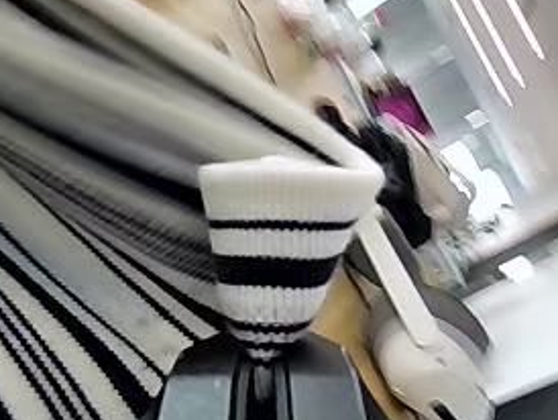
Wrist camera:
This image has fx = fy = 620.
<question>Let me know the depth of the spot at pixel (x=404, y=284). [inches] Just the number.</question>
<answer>24.2</answer>
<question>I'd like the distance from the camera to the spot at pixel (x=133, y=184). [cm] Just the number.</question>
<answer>9.2</answer>
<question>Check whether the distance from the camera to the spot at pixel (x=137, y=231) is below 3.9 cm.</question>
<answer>No</answer>
